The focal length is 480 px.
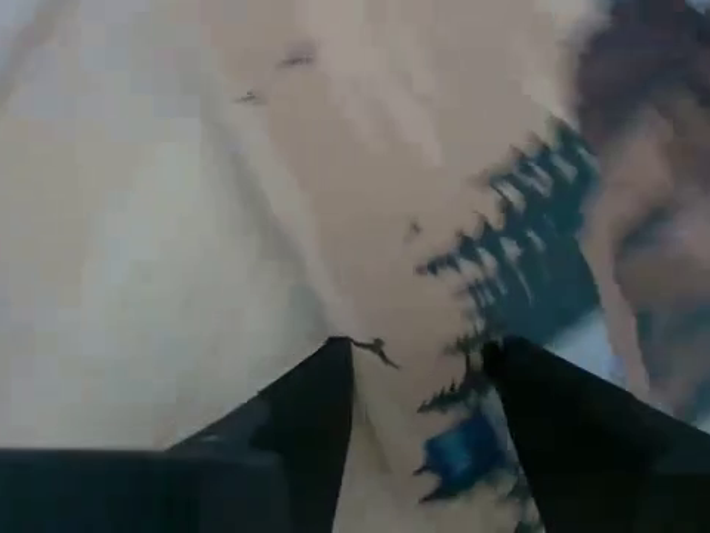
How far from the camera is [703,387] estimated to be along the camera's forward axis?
0.350ft

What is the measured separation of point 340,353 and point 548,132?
7.5 cm

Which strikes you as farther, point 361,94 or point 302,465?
point 361,94

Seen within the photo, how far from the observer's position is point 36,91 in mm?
115

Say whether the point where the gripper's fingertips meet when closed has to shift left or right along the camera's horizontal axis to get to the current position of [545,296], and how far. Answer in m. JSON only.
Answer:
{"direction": "right", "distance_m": 0.030}

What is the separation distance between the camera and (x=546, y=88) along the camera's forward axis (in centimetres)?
11.8

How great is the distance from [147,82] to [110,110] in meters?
0.011

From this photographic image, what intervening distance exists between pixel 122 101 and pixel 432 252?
82 millimetres

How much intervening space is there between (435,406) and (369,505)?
25 mm

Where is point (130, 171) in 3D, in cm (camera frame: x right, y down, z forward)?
(-5.2, -2.2, 11.3)

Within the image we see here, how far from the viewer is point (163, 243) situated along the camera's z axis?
0.110 meters

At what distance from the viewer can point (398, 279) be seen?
0.109m

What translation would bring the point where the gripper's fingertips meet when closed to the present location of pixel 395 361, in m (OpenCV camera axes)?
(-0.004, 0.001, -0.003)

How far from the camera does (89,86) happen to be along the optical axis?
0.116 metres

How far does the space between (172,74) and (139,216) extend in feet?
0.118

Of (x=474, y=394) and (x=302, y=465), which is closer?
(x=302, y=465)

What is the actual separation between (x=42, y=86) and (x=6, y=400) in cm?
7.2

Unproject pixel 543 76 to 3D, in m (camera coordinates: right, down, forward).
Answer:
(0.047, -0.048, 0.119)

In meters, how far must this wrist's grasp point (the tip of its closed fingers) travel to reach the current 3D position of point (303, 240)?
0.036

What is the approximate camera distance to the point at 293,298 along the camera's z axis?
109 millimetres

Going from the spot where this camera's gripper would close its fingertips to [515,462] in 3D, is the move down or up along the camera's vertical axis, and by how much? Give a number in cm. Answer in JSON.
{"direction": "down", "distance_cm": 2.3}

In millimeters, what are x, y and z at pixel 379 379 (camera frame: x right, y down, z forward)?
(5, 25, 105)

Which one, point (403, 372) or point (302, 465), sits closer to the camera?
point (302, 465)

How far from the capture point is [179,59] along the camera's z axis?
0.118 m

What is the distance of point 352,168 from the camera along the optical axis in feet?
0.373
